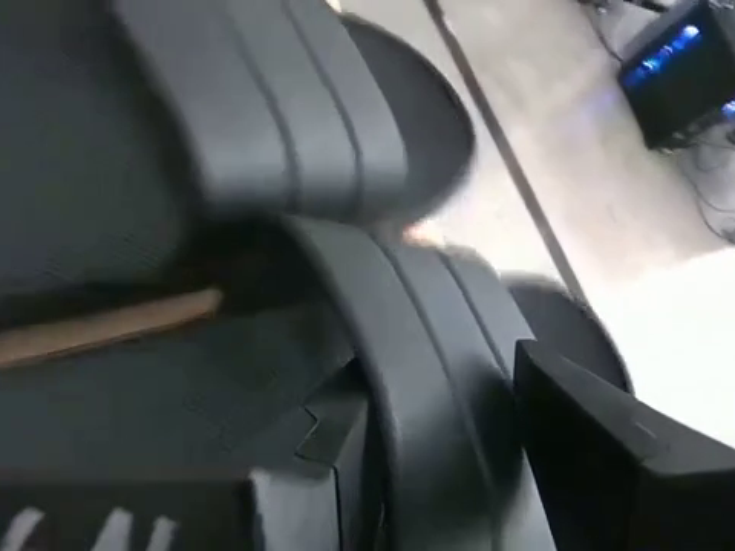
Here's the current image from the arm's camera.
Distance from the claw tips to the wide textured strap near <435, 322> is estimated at 1.6 centimetres.
